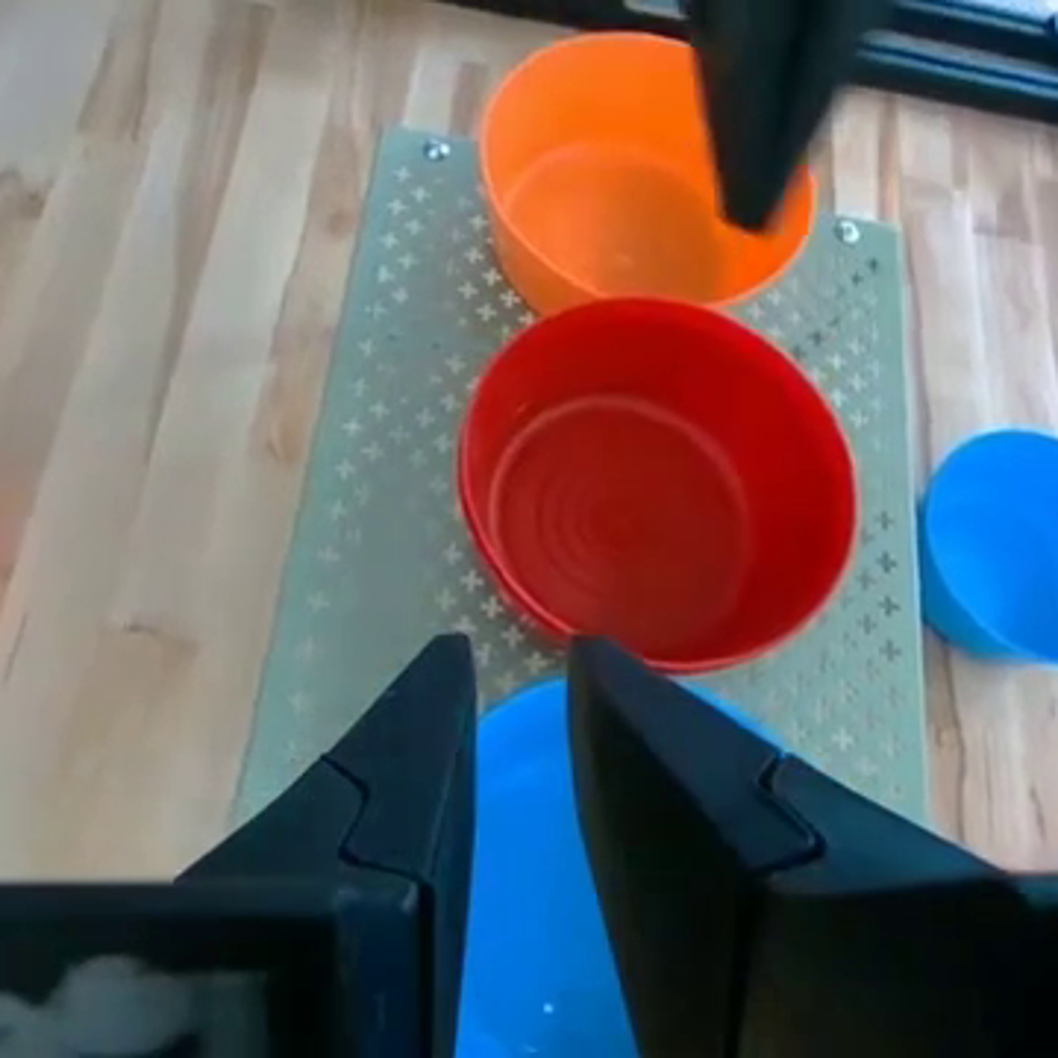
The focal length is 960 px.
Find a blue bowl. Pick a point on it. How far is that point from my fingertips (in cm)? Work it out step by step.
Where the fingertips would meet: at (542, 689), depth ≈ 10.9 cm
Blue bowl: at (1038, 545), depth ≈ 49.8 cm
Forward = object depth - fingertip depth = 49.8 - 10.9 = 38.9 cm
Right of the fingertips ≈ 29.8 cm
Down from the fingertips ≈ -0.8 cm
Straight-line distance = sqrt(forward^2 + right^2 + down^2) = sqrt(38.9^2 + 29.8^2 + (-0.8)^2) = 49.0 cm
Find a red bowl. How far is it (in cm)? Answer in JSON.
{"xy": [653, 471], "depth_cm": 32.7}
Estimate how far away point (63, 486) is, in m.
0.45
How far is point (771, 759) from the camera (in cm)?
7.5
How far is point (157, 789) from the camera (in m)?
0.41
